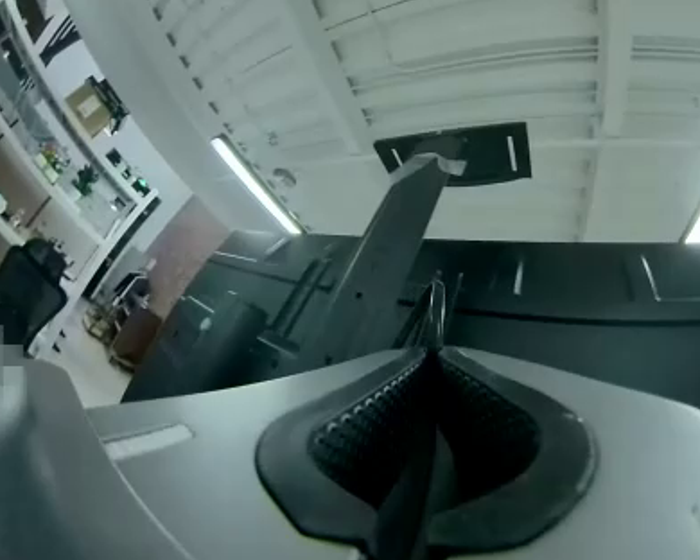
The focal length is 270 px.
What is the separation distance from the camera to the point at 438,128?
1.390 meters

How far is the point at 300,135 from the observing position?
1.981 meters

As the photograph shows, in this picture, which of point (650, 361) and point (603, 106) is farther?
point (603, 106)

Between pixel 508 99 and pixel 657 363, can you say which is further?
pixel 508 99

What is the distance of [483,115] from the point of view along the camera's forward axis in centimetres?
116.6

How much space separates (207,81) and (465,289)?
2728 millimetres

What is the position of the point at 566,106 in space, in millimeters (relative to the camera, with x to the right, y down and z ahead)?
(1046, -847, 868)

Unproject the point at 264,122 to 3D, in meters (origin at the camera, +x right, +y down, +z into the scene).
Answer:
(-0.775, -1.245, 2.054)

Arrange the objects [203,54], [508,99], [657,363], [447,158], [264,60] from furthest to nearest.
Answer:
1. [203,54]
2. [264,60]
3. [508,99]
4. [447,158]
5. [657,363]

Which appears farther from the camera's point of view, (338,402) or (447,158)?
(447,158)

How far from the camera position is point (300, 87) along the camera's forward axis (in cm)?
157.1

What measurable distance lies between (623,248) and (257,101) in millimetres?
2394

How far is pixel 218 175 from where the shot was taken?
290.8cm

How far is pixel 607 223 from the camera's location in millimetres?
1245

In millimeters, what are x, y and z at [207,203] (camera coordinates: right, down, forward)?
(-1687, -803, 3066)

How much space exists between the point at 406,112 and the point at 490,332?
61.72 inches

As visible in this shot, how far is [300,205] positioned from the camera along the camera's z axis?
2.910m

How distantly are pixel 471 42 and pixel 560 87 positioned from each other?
50.8cm

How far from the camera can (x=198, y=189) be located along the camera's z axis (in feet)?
9.535

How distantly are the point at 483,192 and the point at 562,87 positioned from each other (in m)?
0.935

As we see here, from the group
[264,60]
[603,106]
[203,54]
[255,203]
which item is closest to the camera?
[603,106]

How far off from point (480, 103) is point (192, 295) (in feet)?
4.900

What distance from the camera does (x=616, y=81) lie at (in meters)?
0.535
